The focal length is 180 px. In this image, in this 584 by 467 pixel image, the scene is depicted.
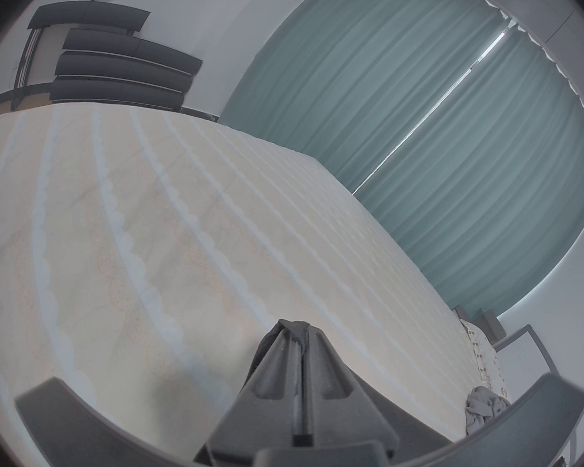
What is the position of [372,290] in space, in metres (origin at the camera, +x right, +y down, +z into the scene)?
(0.165, 0.117, 0.334)

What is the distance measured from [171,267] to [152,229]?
0.152ft

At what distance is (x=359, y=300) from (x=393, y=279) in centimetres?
26.1

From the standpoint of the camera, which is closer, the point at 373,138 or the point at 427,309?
the point at 427,309

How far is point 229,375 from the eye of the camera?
0.350ft

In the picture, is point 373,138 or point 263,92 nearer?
point 373,138

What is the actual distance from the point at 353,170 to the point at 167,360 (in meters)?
1.38

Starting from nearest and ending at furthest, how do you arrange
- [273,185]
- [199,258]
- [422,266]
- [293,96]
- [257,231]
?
1. [199,258]
2. [257,231]
3. [273,185]
4. [422,266]
5. [293,96]

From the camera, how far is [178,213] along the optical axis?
7.13 inches

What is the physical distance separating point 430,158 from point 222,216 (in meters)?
1.35

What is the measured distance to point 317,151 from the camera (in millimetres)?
1326

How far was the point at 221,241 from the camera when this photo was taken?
0.19 meters

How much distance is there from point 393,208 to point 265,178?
1108mm

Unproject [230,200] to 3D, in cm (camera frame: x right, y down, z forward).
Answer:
(-9.2, -4.9, 25.6)

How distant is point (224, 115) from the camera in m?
1.67

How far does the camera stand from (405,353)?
0.816 ft

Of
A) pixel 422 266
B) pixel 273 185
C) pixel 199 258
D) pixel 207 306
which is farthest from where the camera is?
pixel 422 266

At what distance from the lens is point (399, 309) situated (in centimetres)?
35.5

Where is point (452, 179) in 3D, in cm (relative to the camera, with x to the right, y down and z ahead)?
(108.4, -38.0, 91.7)

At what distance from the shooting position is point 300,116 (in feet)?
4.29

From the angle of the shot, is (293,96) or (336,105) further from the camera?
(293,96)

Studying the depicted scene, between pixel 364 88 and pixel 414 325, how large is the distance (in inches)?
58.08

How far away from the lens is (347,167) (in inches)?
49.22
